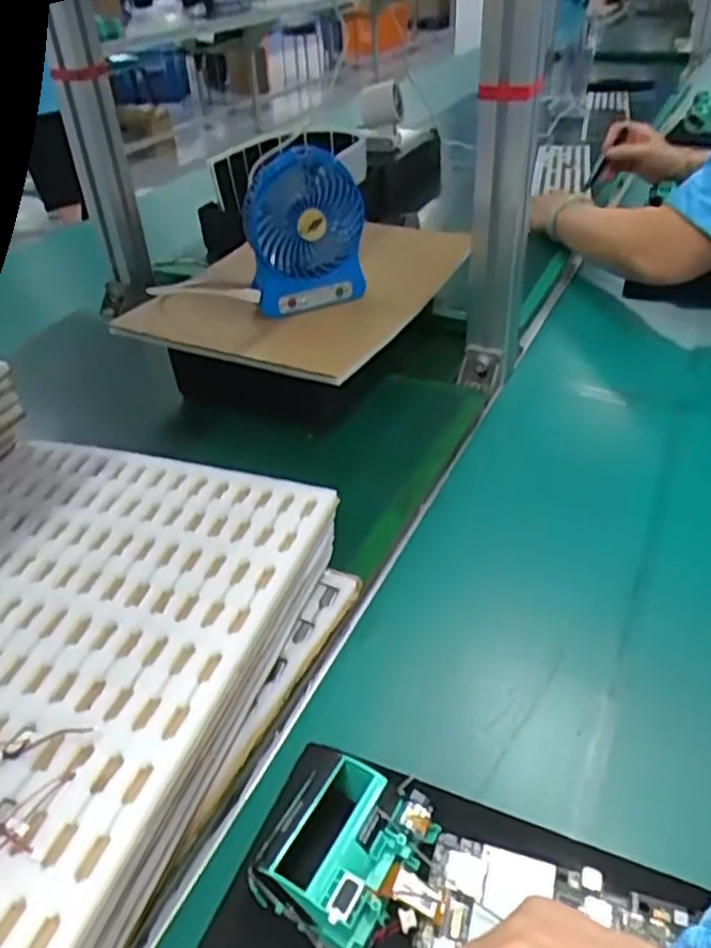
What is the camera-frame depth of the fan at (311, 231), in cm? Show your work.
Edges: (303, 145), (303, 313)
Actual size across the line of sight ≈ 15.2 cm
Size in the image = 313 - 145 = 168 px
Focal length ≈ 720 px
Depth = focal length · actual size / size in the image = 720 · 15.2 / 168 = 65.1 cm
